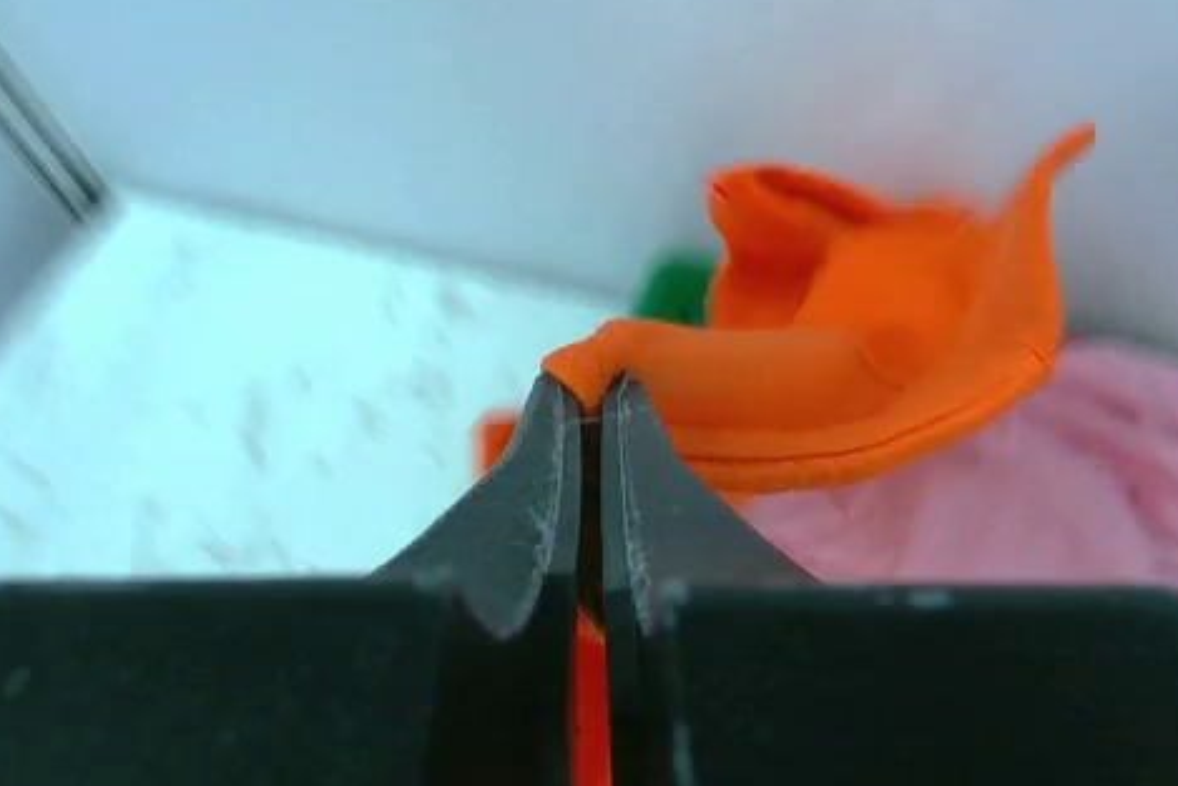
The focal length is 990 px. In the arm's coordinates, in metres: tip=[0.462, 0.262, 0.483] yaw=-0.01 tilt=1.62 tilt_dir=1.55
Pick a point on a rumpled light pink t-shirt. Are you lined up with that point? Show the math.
Rumpled light pink t-shirt: pixel (1066, 478)
Spot straight below the gripper: below the image
Gap right in the image ≈ 0.200 m
Gap up in the image ≈ 0.177 m
Image right, in the arm's axes = (cos(yaw), sin(yaw)) = (cos(-0.01), sin(-0.01)) = (1.000, -0.010)
Image up, in the arm's axes = (-sin(yaw), cos(yaw)) = (0.010, 1.000)
Move = gap right * image right + gap up * image up = 0.200 * (1.000, -0.010) + 0.177 * (0.010, 1.000) = (0.202, 0.175) m
New position = tip + move = (0.462, 0.262) + (0.202, 0.175) = (0.664, 0.437) m
Distance to move = sqrt(0.202^2 + 0.175^2) = 0.267 m
Lined up (within 0.02 m)? 0.267 >= 0.02, so no
